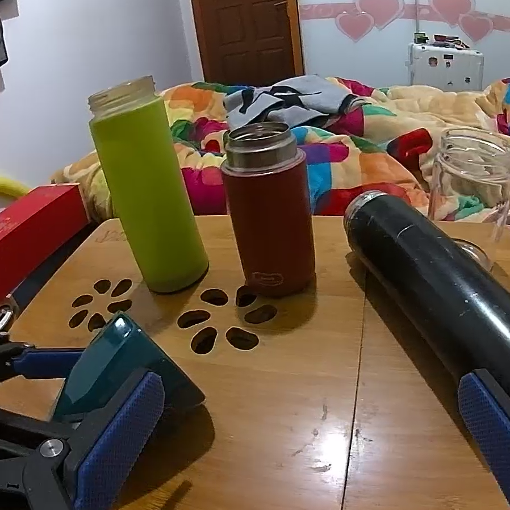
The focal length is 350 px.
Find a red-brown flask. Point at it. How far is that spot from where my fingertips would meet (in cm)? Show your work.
Where the fingertips would meet: at (310, 372), depth ≈ 12.9 cm
Red-brown flask: at (264, 168), depth ≈ 21.8 cm
Ahead = object depth - fingertip depth = 21.8 - 12.9 = 8.9 cm
Right of the fingertips ≈ -2.9 cm
Down from the fingertips ≈ -10.5 cm
Distance = √(ahead² + right² + down²) = √(8.9² + (-2.9)² + (-10.5)²) = 14.1 cm
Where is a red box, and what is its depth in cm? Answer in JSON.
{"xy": [18, 238], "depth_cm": 45.4}
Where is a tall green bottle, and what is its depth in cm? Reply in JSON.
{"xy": [132, 130], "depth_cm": 21.1}
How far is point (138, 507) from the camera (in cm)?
15.5
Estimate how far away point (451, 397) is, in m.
0.204
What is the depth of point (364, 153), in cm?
59.2
